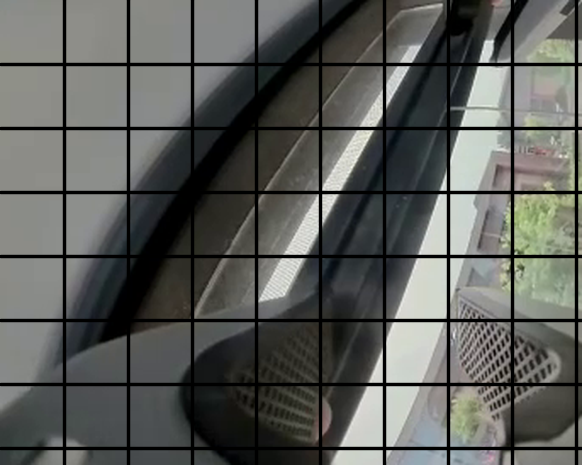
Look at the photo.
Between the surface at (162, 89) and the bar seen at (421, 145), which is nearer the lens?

bar seen at (421, 145)

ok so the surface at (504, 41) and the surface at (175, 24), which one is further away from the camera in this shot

surface at (175, 24)

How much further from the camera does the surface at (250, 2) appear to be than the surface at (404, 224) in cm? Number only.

17.1

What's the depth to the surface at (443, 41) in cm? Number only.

10.6

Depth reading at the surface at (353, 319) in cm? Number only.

10.2

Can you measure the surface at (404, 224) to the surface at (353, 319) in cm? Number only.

4.4

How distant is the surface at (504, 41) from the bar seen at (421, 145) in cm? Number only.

8.7

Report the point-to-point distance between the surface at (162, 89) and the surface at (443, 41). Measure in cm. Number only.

29.0

